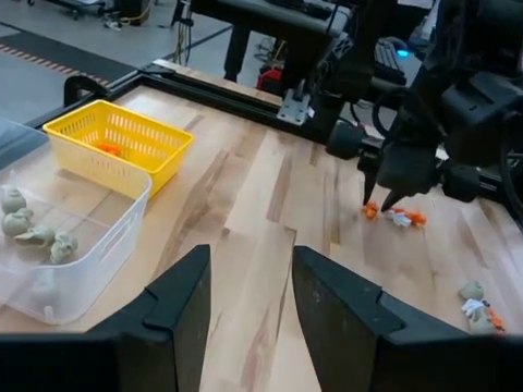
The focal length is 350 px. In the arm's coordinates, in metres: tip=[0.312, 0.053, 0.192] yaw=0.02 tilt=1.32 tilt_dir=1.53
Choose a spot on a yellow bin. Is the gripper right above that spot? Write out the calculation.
Yellow bin: pixel (118, 139)
Spot straight below the gripper: below the image
Error right in the image ≈ -0.124 m
Error up in the image ≈ 0.382 m
Image right, in the arm's axes = (cos(yaw), sin(yaw)) = (cos(0.02), sin(0.02)) = (1.000, 0.020)
Image up, in the arm's axes = (-sin(yaw), cos(yaw)) = (-0.020, 1.000)
Move = error right × image right + error up × image up = -0.124 × (1.000, 0.020) + 0.382 × (-0.020, 1.000) = (-0.132, 0.380) m
Goal = tip + move = (0.312, 0.053) + (-0.132, 0.380) = (0.180, 0.433) m
Length of the move = √((-0.132)² + 0.380²) = 0.402 m
Lined up (within 0.02 m)? 0.402 ≥ 0.02, so no
